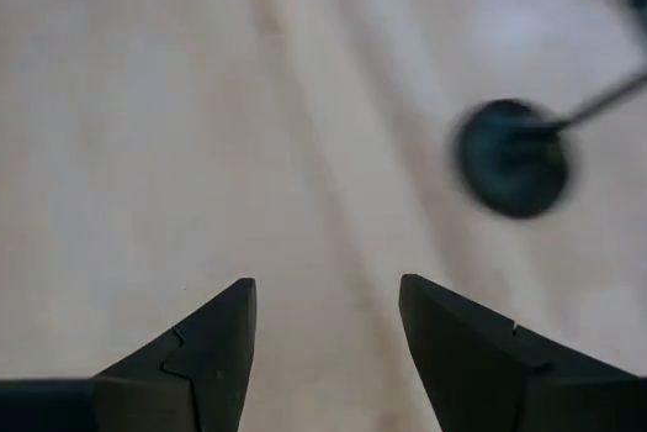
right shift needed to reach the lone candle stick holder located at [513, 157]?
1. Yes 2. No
1.
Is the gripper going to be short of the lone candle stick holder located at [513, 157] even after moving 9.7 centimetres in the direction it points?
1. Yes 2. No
1.
